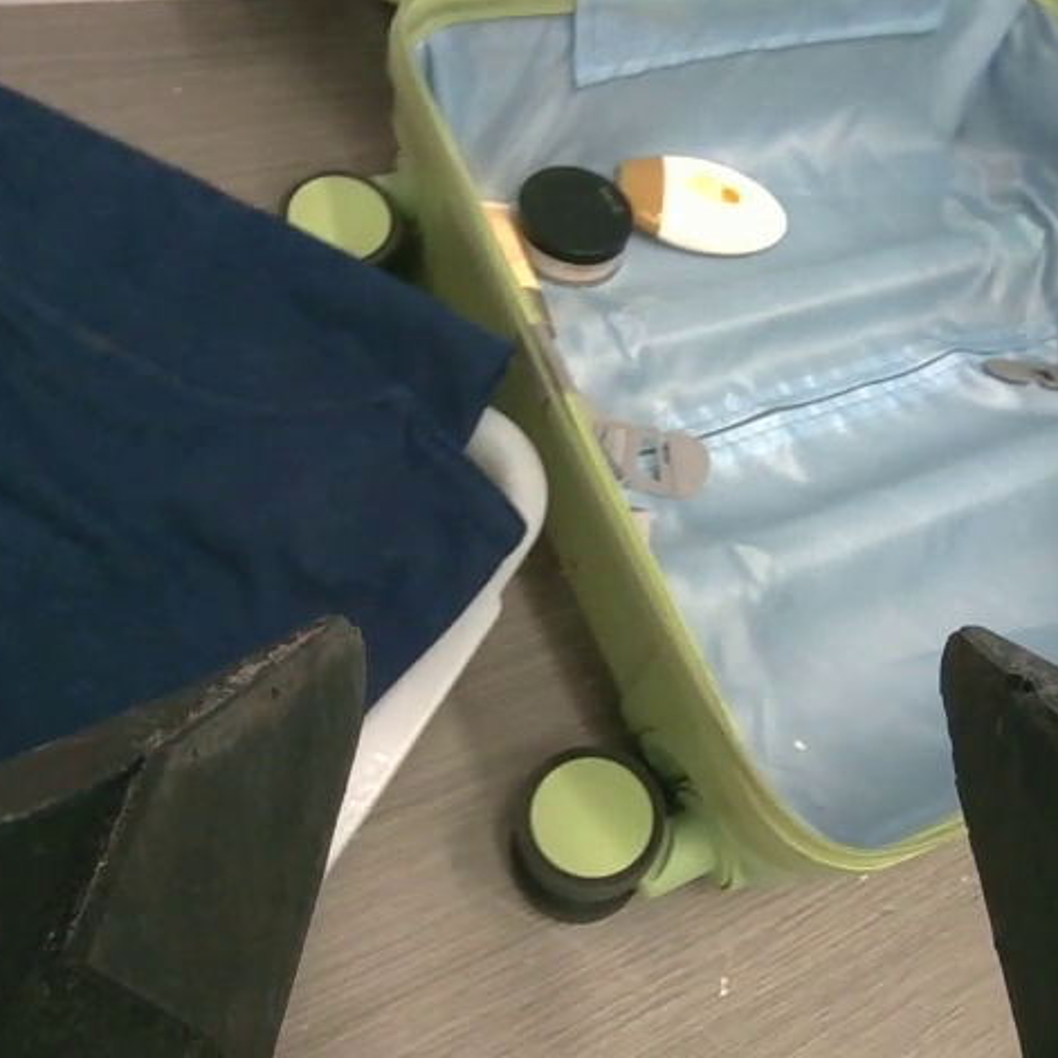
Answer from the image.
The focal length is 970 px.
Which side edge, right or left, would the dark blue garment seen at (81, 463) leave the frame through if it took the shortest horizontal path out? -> Left
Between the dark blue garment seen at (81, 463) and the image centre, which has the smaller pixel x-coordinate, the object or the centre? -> The object
